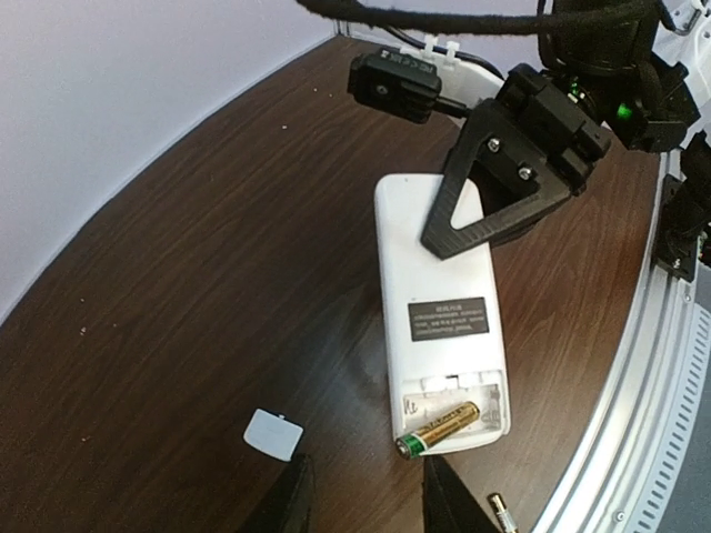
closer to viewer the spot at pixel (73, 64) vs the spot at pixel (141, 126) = the spot at pixel (73, 64)
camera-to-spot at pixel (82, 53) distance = 36.9 centimeters
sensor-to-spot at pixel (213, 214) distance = 46.0 centimeters
